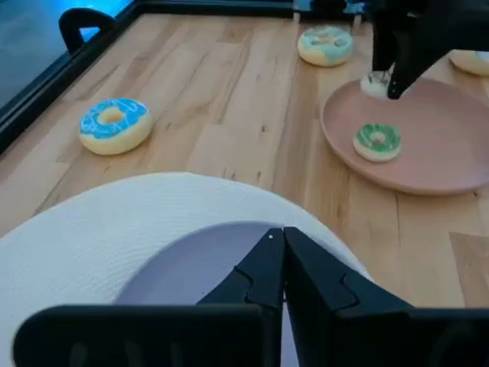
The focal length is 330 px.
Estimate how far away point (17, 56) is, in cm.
242.2
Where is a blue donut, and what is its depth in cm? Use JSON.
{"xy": [102, 130], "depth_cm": 36.2}
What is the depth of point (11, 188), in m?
0.349
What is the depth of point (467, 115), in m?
0.378
